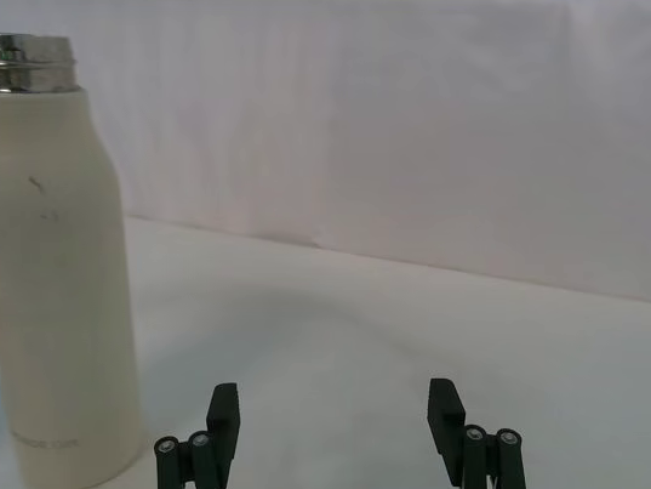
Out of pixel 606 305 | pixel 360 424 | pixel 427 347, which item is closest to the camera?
pixel 360 424

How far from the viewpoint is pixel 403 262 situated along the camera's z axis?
0.557 metres

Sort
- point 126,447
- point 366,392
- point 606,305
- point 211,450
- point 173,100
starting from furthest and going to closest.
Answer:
point 173,100, point 606,305, point 366,392, point 126,447, point 211,450

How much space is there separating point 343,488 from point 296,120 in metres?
0.377

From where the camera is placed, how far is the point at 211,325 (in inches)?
16.03

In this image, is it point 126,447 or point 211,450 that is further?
point 126,447

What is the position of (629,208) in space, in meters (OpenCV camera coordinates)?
(0.298, -0.036, 0.470)

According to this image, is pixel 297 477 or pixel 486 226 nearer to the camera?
pixel 297 477

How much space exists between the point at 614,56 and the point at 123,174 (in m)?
0.551

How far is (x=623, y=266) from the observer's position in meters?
0.495

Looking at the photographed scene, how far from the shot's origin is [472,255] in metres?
0.532

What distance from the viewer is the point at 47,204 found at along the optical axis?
0.193 m

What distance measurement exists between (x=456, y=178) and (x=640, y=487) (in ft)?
1.019

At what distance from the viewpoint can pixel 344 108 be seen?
0.503 metres

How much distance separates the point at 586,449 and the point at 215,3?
1.681 feet

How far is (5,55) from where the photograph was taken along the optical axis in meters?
0.179

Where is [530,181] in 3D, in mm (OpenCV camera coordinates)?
(207, -64, 484)

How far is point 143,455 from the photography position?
0.893 ft

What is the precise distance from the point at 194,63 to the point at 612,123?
1.410ft

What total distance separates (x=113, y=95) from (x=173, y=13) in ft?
0.413

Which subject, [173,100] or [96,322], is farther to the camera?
[173,100]

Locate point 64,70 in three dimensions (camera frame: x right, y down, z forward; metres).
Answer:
(-0.107, -0.071, 0.192)

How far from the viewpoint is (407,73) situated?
47.3 cm
